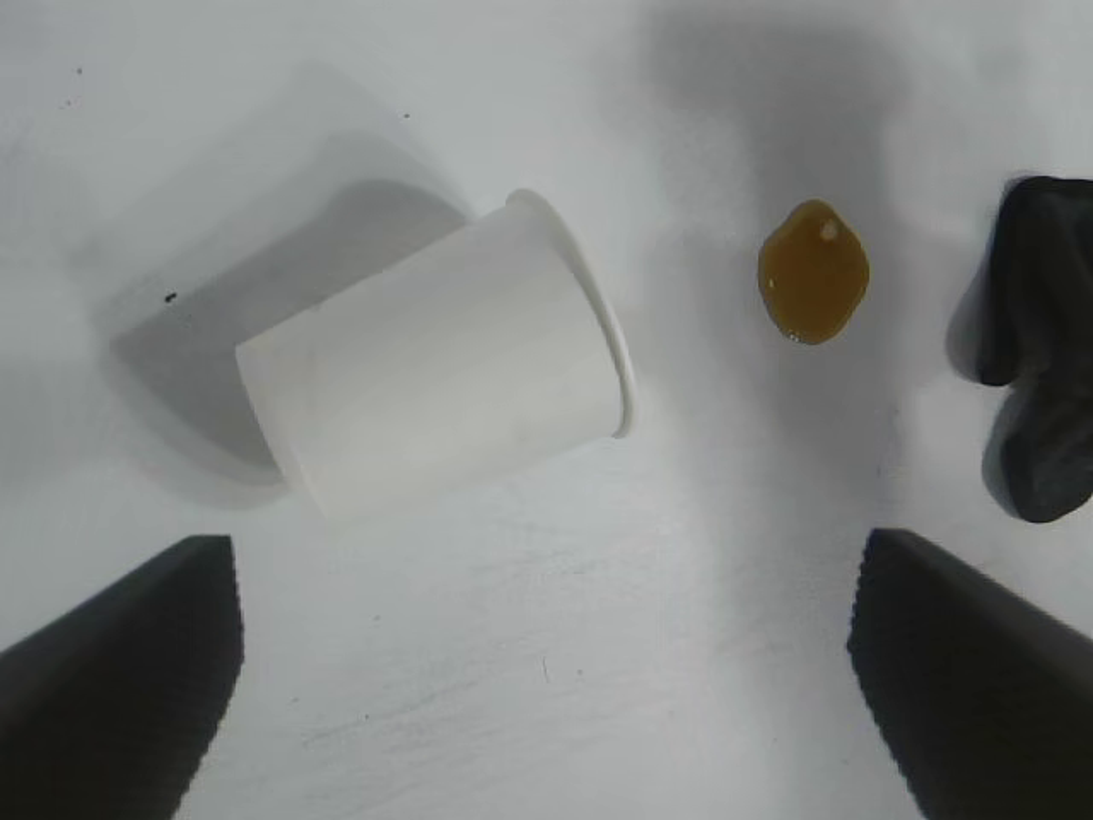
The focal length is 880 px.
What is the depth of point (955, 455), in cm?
33.3
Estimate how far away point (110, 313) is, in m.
0.211
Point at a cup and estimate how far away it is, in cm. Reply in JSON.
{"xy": [436, 354], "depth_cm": 18.8}
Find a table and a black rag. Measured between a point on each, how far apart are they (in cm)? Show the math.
Table: at (564, 650), depth ~ 27.2 cm
Black rag: at (1042, 393), depth ~ 33.1 cm
Offset in the image plane ~ 19.5 cm
Depth offset = 33.1 - 27.2 = 5.9 cm
Total distance = sqrt(offset in the image plane**2 + depth offset**2) = sqrt(19.5**2 + 5.9**2) = 20.4 cm
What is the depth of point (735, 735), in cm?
30.3
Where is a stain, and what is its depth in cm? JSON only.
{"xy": [815, 272], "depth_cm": 29.4}
